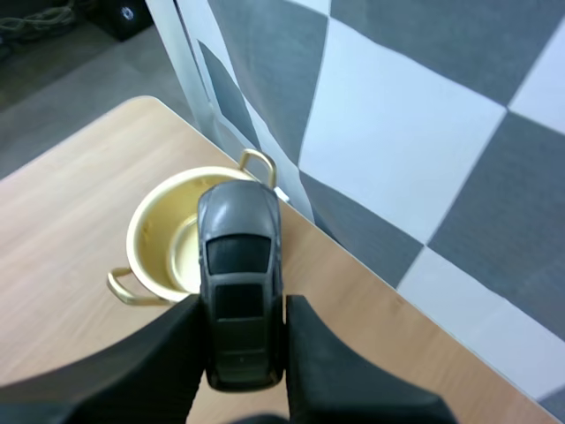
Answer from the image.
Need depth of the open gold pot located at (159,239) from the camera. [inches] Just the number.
16.2
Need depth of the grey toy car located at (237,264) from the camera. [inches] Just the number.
4.1
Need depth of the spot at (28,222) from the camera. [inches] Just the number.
19.2
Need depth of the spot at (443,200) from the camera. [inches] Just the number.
11.2
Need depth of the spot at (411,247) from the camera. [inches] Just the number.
13.4
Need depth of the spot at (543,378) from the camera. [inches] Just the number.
11.9
